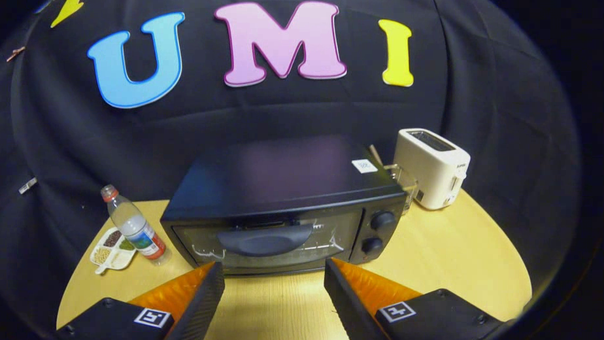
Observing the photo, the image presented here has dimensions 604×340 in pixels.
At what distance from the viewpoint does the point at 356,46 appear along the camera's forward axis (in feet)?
1.396

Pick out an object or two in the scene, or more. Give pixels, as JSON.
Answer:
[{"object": "black toaster oven", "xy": [282, 209]}, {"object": "handle", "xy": [265, 239]}, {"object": "round wooden table", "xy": [438, 261]}, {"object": "white pop-up toaster", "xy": [432, 167]}, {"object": "plastic water bottle", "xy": [134, 226]}]

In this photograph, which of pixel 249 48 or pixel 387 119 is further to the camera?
pixel 387 119

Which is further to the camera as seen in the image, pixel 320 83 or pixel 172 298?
pixel 320 83

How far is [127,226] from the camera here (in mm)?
230

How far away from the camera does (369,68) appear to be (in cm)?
46.4

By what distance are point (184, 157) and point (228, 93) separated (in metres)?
0.223

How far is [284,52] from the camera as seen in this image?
406 millimetres

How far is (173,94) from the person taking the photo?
402 millimetres

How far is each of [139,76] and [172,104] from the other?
0.453ft

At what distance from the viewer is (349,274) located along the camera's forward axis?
11.9 centimetres

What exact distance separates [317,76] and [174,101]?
349mm

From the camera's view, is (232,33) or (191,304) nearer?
(191,304)

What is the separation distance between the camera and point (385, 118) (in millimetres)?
549

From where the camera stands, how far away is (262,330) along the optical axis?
0.196 m

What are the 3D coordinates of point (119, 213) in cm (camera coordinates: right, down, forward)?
(-27.4, 7.6, 22.3)

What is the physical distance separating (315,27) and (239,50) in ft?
0.613

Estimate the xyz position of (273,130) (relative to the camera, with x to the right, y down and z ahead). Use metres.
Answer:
(-0.068, -0.111, 0.503)
